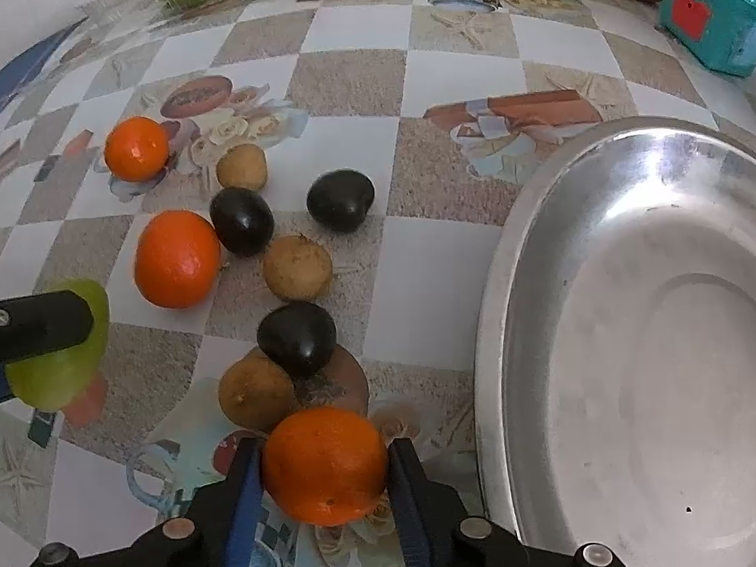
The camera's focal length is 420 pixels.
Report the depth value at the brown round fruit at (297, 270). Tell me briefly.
14.4 centimeters or so.
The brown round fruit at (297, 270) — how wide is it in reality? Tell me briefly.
About 2.5 centimeters across.
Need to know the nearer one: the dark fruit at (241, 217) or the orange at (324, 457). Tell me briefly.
Closer: the orange
